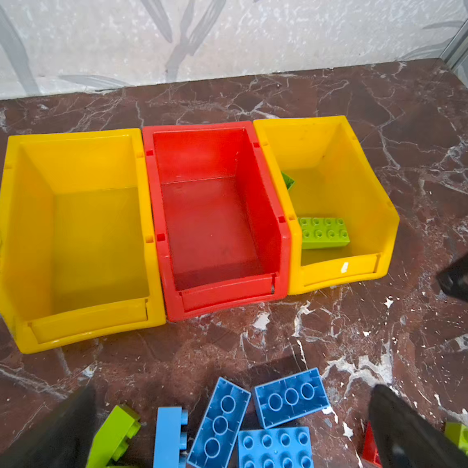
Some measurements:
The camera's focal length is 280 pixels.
gripper line to the lime green brick at 119,428, vertical (wrist cam) - down 0.13 m
gap fingertips the green lego at 325,233 - 0.27 m
range to the yellow container at 73,279 - 0.29 m
left or right the yellow container at 73,279 - left
camera depth of the lime green brick at 119,428 - 0.22 m
left or right the lime green brick at 119,428 - left
